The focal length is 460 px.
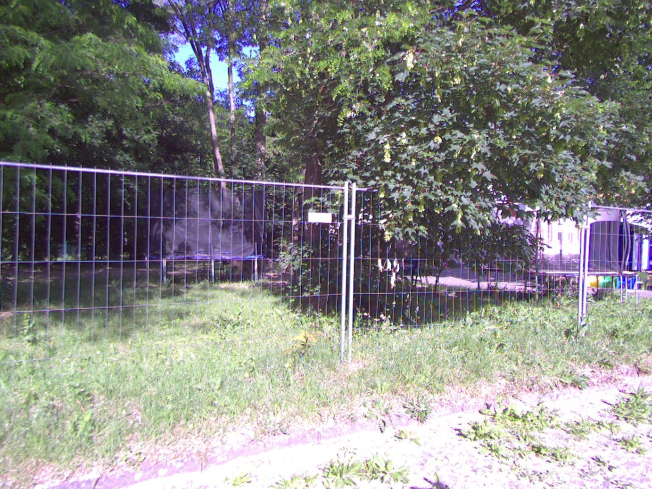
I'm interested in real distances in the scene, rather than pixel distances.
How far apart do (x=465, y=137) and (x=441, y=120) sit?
0.36 metres

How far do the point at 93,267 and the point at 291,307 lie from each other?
13585 mm

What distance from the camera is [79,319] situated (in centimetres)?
690

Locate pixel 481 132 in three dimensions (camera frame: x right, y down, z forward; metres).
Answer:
(1.55, -1.09, 4.80)

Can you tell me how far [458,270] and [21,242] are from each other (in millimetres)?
25525

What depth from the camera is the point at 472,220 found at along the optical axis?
4.67 m

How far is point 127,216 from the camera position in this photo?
2049cm

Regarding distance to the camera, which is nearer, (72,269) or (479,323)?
(479,323)

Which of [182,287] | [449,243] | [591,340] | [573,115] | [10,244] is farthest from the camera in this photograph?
[10,244]

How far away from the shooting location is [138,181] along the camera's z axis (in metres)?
17.2

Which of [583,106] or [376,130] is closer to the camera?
[583,106]

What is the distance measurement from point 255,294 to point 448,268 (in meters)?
19.5

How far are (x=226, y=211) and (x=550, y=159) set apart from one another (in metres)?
9.38

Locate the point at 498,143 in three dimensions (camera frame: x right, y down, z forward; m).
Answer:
(1.66, -0.94, 4.65)

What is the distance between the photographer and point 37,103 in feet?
20.2

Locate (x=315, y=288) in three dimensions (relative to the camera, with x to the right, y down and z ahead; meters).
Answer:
(-0.20, 0.75, 8.18)

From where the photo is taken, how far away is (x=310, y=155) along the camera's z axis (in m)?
8.02

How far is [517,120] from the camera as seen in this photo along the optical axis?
5121mm

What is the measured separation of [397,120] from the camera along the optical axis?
196 inches

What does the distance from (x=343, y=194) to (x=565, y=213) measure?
8.08 feet

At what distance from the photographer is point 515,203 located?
16.8 ft

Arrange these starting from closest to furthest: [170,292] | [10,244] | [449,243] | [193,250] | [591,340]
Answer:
[591,340] → [449,243] → [170,292] → [193,250] → [10,244]

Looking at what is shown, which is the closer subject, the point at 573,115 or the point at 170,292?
the point at 573,115
